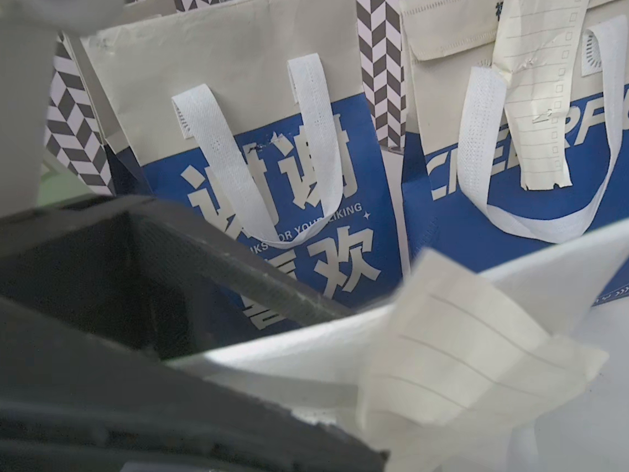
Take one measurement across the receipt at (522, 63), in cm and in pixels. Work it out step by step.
Physical size ≈ 5.8 cm
Endpoints: (492, 59), (572, 70)
Size in pixels = √((572 − 492)² + (70 − 59)²) = 81 px
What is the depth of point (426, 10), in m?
0.23
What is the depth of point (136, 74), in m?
0.24
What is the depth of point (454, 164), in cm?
27.4
